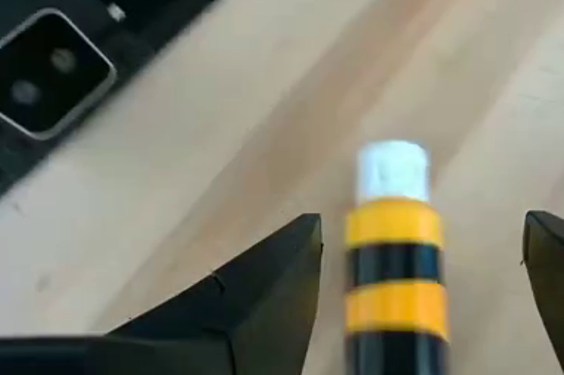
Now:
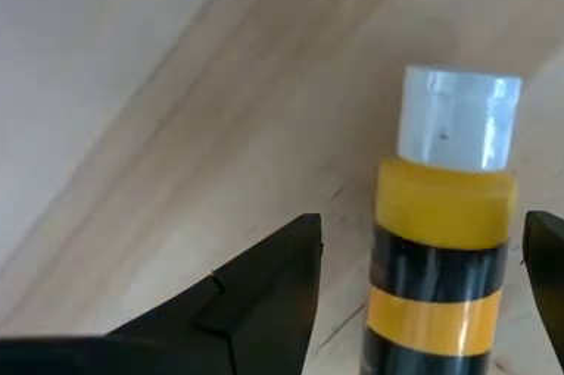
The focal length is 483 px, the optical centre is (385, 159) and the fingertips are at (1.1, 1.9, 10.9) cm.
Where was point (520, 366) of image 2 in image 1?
out of view
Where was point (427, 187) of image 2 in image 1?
[378, 210]
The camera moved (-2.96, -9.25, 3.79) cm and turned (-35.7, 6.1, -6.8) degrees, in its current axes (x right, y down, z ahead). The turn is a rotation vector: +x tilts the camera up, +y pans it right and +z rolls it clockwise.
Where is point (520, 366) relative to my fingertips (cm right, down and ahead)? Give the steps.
In image 1: out of view, so can't triangulate
Depth ~ 15.2 cm
Right of the camera = (x - centre x) * depth / focal length = (520 - 385) * 15.2 / 483 = 4.2 cm
Down from the camera = (y - centre y) * depth / focal length = (366 - 159) * 15.2 / 483 = 6.5 cm
Offset = (right, down, depth) - fingertips = (4.2, 6.5, 15.2) - (1.1, 1.9, 10.9) = (3.1, 4.6, 4.3) cm
Between the fingers? no
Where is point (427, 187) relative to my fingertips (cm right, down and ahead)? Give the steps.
In image 1: (378, 210)
Lens distortion: small
Corrected for the turn = (378, 210) rotated by (35.7, -6.1, 6.8) degrees = (333, -122)
Shift in y = -122 - 187 = -309 px
Pixels from centre = -122 - 159 = -281 px
Depth = (focal length * move down - pixels from centre * move ahead) / shift = (483 * (-9.25) - (-281) * 3.79) / (-309) = (-4467.75 - (-1064.99)) / (-309) = -3402.76 / (-309) = 11.0 cm
Right of the camera = (x - centre x) * depth / focal length = (427 - 385) * 11.0 / 483 = 1.0 cm
Down from the camera = (y - centre y) * depth / focal length = (187 - 159) * 11.0 / 483 = 0.6 cm
Offset = (right, down, depth) - fingertips = (1.0, 0.6, 11.0) - (1.1, 1.9, 10.9) = (-0.1, -1.3, 0.1) cm
Between the fingers? maybe
